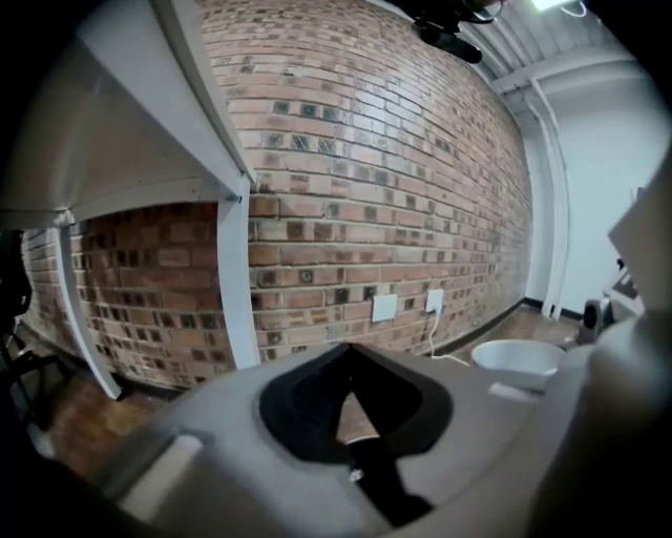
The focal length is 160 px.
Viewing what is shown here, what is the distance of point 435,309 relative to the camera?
579mm

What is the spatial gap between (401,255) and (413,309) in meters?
0.211

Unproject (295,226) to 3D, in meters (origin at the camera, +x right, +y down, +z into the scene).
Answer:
(-0.109, -0.098, 0.371)

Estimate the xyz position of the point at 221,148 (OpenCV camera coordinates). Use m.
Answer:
(-0.144, -0.143, 0.137)

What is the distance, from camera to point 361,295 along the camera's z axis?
46.0cm

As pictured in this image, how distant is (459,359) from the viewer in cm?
62.2

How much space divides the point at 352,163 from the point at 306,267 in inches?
12.24

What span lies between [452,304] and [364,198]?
0.603 meters

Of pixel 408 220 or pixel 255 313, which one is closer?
pixel 255 313

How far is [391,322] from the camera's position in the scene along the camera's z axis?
51.3cm

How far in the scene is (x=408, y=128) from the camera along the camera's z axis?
1.392 feet

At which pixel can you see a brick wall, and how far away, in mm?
[368,188], 415 mm

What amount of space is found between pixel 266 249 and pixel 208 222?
157mm

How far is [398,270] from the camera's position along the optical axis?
0.489 meters

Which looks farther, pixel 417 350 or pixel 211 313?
pixel 417 350

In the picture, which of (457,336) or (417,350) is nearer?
(417,350)

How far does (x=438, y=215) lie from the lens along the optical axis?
20.26 inches

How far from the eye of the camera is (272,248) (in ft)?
1.188
